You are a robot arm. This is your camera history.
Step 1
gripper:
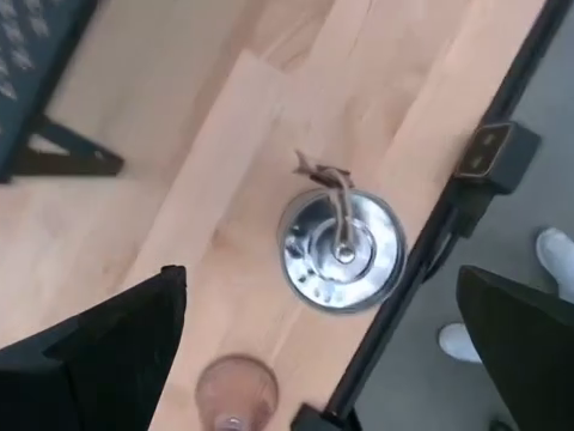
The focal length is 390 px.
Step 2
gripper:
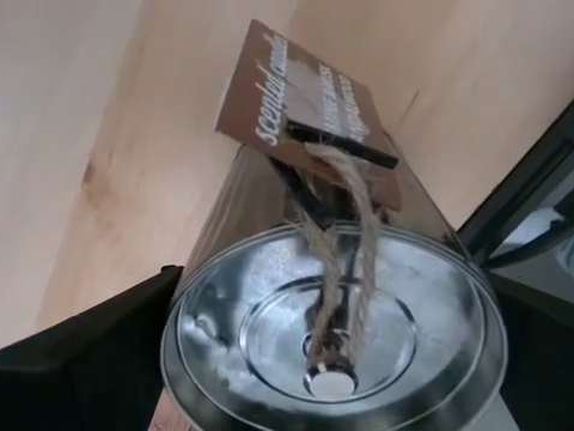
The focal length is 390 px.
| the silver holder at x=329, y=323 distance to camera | 8 cm. |
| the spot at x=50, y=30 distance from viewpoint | 14 cm. |
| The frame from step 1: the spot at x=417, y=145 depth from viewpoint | 31 cm. |
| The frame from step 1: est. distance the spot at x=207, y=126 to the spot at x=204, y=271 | 12 cm. |
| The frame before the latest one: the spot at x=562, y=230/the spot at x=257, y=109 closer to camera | The spot at x=257, y=109. |
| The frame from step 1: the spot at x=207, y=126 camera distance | 31 cm. |
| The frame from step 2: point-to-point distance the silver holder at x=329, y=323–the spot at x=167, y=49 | 11 cm. |
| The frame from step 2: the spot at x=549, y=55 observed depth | 13 cm. |
